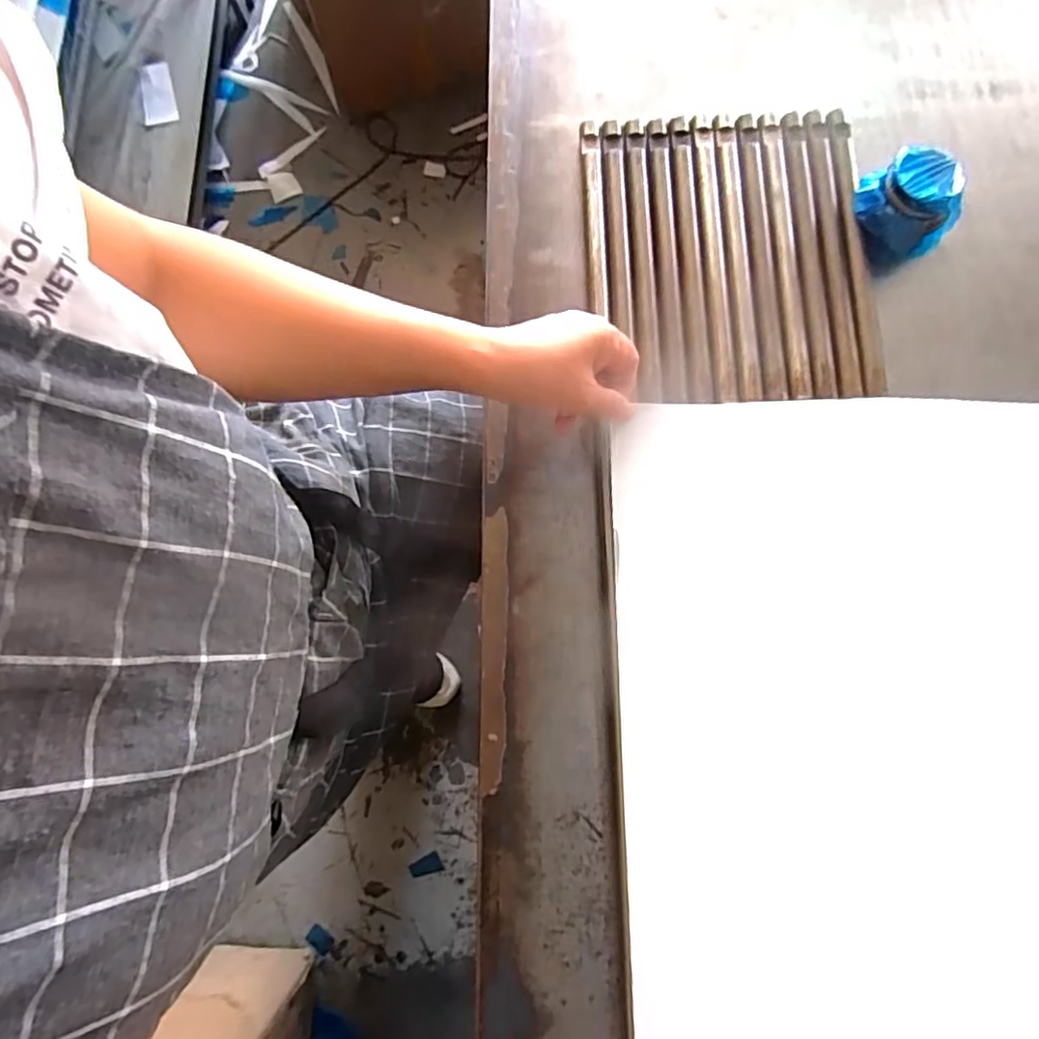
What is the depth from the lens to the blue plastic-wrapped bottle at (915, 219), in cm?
47.3
